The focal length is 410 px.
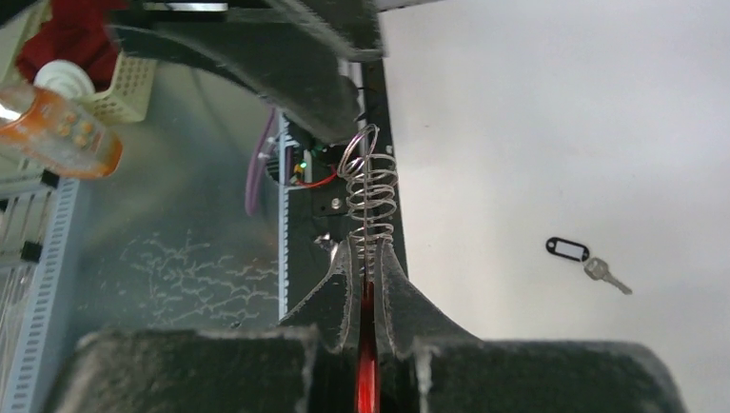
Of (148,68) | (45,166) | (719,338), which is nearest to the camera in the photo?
(719,338)

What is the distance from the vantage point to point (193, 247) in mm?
565

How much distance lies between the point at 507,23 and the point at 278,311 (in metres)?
0.531

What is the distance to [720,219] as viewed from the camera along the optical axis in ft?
1.505

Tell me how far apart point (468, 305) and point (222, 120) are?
455 mm

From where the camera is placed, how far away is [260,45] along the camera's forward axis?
18.3 cm

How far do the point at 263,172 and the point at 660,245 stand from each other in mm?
512

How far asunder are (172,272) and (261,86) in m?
0.459

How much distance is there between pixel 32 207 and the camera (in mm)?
647

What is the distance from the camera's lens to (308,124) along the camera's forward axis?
178 millimetres

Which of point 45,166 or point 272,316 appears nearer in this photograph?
point 272,316

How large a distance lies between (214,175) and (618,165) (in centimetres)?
54.6

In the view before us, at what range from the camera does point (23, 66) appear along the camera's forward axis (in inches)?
25.90

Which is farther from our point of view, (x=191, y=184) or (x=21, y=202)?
(x=21, y=202)

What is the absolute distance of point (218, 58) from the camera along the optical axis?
17.8 cm

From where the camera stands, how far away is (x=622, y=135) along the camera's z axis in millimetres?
516

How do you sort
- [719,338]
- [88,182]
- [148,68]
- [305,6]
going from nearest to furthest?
[305,6] < [719,338] < [88,182] < [148,68]

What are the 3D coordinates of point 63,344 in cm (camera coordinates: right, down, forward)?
(-40.2, 18.3, 55.0)

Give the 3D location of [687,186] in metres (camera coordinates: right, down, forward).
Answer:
(0.386, -0.023, 0.478)

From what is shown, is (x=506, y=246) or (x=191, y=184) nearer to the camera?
(x=506, y=246)

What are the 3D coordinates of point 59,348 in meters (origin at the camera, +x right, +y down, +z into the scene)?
(-0.406, 0.189, 0.548)

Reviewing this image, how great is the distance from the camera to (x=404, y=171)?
556 mm

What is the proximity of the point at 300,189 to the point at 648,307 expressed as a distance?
440 mm
